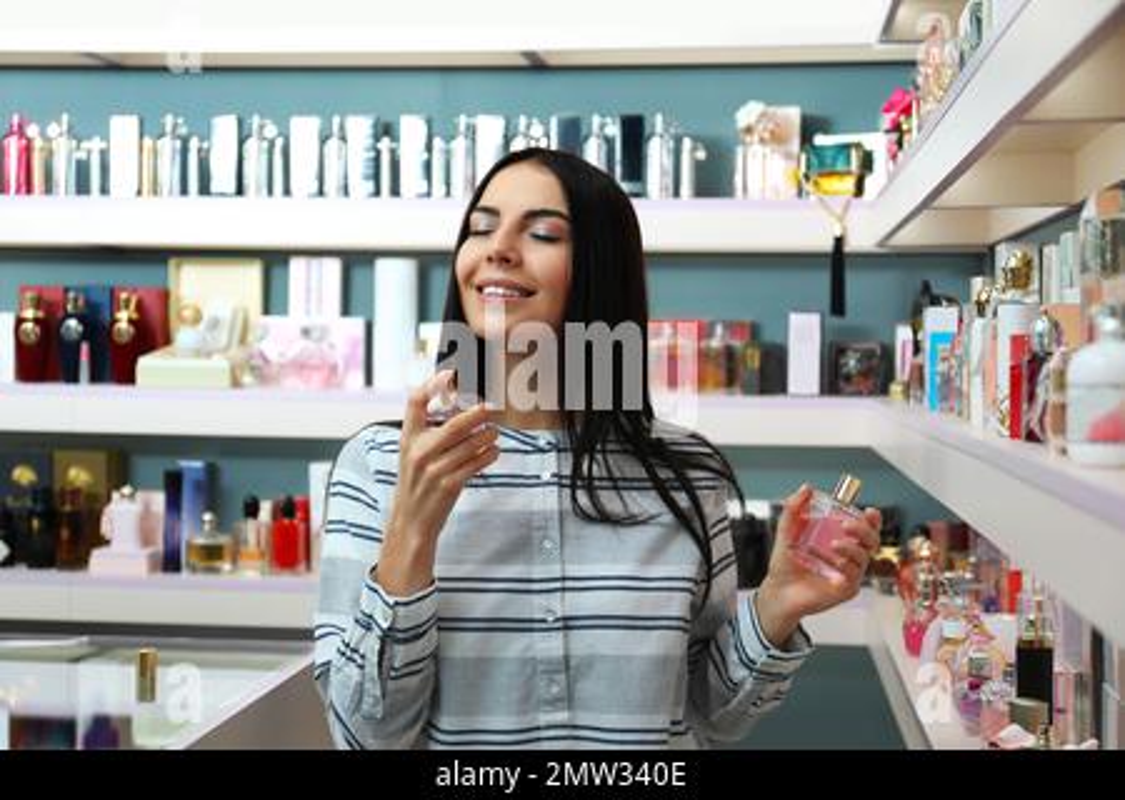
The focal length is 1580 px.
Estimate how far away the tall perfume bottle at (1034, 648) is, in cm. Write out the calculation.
Edges: (1034, 588), (1049, 723)
Actual size: about 16.9 cm
Size in pixels = sqrt((1049 - 1034)^2 + (723 - 588)^2) = 136 px
Distance = focal length * actual size / size in pixels = 1580 * 16.9 / 136 = 196.3 cm
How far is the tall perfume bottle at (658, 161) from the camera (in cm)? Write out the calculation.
Edges: (660, 112), (660, 200)
Actual size: about 19.6 cm
Size in pixels = 200 - 112 = 88 px
Distance = focal length * actual size / size in pixels = 1580 * 19.6 / 88 = 351.9 cm
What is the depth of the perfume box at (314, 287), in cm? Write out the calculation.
Edges: (314, 256), (314, 318)
Actual size: about 14.9 cm
Size in pixels = 318 - 256 = 62 px
Distance = focal length * actual size / size in pixels = 1580 * 14.9 / 62 = 379.7 cm
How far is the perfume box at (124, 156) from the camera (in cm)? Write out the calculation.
Edges: (124, 114), (124, 198)
Actual size: about 20.0 cm
Size in pixels = 198 - 114 = 84 px
Distance = focal length * actual size / size in pixels = 1580 * 20.0 / 84 = 376.2 cm
